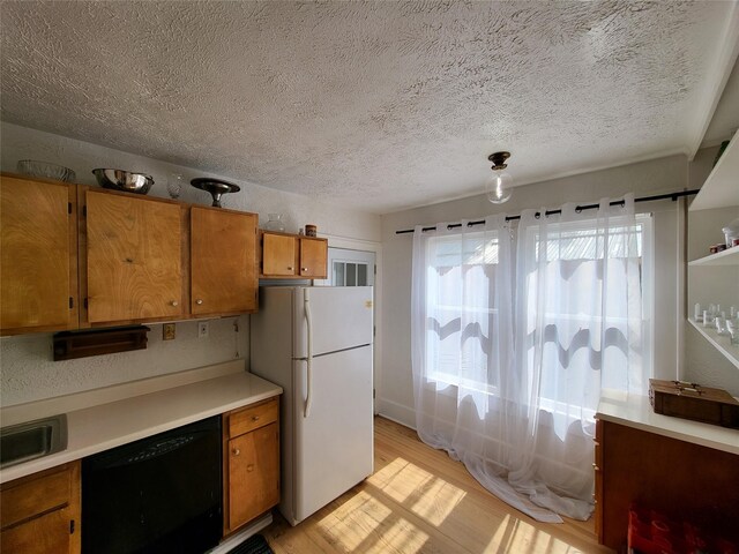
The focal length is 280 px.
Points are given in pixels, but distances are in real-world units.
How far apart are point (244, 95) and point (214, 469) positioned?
201cm

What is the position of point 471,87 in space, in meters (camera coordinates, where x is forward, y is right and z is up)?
(1.18, 0.43, 0.79)

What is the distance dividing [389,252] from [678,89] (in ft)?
8.20

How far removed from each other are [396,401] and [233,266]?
7.92 ft

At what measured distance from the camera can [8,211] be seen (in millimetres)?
1262

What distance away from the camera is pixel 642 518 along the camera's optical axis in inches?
57.4

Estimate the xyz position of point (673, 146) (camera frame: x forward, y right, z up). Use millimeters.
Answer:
(1698, 1827, 787)

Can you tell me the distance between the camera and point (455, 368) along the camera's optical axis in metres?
2.79

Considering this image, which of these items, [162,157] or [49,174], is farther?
[162,157]

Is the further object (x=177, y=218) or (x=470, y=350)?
(x=470, y=350)

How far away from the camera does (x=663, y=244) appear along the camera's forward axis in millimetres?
1825

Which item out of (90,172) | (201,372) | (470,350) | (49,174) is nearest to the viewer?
(49,174)

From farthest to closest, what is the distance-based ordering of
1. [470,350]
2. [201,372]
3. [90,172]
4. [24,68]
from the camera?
[470,350] → [201,372] → [90,172] → [24,68]

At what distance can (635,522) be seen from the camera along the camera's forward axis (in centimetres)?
141

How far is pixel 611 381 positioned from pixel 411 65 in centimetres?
233

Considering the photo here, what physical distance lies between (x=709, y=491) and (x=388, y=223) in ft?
9.89

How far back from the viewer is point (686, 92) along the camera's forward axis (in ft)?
3.97

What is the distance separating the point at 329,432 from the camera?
2.03 meters

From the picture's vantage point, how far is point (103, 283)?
1506 millimetres

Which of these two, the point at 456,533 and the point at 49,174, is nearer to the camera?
the point at 49,174

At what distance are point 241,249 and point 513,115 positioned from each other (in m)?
1.85

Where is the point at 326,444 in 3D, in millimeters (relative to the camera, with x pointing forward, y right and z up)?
(2006, -307, -1191)

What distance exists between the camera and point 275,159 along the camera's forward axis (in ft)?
6.32
